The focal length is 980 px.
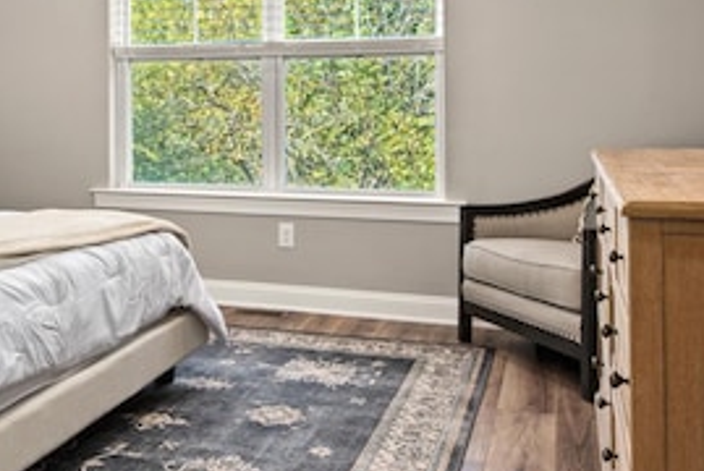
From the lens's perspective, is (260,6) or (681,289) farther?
(260,6)

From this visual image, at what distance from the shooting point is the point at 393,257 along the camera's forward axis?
4.92 metres

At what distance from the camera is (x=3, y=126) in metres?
5.25

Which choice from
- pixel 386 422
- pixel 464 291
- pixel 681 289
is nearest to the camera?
pixel 681 289

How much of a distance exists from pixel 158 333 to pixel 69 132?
7.06ft

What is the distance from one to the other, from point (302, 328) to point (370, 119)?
1088 mm

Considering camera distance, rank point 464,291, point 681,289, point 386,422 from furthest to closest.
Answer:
point 464,291 → point 386,422 → point 681,289

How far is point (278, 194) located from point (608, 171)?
9.47 feet

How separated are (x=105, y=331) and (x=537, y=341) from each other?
1787 millimetres

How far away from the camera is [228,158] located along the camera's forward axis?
202 inches

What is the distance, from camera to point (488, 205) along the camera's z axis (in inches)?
184

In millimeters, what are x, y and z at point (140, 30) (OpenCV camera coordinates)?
(-1130, -1100, 5104)

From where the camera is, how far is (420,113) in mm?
4897

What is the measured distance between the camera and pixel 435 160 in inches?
192

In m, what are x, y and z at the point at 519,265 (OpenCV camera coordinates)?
(0.63, 0.10, 4.07)

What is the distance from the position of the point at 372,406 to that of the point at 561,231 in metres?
1.32

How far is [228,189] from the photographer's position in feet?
16.8

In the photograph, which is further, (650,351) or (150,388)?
(150,388)

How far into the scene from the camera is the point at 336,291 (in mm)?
4996

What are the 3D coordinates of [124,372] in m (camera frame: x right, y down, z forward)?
(-0.73, 0.44, 3.14)

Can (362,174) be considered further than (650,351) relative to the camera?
Yes

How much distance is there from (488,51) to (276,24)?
3.47 ft

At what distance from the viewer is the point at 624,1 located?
14.9 ft
